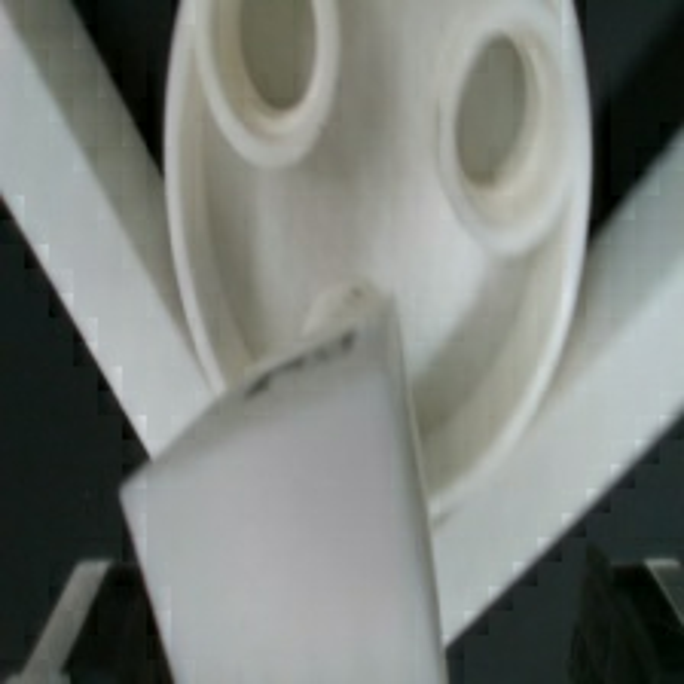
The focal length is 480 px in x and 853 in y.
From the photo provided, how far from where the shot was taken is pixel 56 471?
16.1 centimetres

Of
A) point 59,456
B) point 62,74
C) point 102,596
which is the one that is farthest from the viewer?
point 59,456

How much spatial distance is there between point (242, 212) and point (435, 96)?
0.055 metres

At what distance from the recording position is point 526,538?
131 mm

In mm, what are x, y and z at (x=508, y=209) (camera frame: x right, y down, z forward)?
(43, -19, 127)

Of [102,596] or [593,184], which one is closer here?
[102,596]

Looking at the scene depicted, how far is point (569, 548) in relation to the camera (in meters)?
0.166

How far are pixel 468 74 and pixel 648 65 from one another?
0.052 meters

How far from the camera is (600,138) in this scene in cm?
13.8

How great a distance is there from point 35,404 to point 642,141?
0.625 ft

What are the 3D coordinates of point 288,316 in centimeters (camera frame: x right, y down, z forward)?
(-1.7, -0.3, 14.0)

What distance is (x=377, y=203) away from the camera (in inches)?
5.27

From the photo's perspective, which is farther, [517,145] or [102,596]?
[517,145]

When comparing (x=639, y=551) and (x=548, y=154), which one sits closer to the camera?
(x=548, y=154)

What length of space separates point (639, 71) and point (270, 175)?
0.339 ft

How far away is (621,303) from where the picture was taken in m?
0.130

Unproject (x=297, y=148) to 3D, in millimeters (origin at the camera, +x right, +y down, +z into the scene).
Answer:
(-12, -26, 117)

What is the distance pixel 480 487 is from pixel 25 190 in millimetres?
119

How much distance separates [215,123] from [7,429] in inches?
3.78

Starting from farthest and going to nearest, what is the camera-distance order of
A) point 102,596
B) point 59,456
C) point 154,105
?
point 59,456 → point 154,105 → point 102,596

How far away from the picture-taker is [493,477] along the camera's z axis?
5.03 inches

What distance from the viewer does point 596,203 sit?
0.463 ft

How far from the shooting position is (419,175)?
0.132m
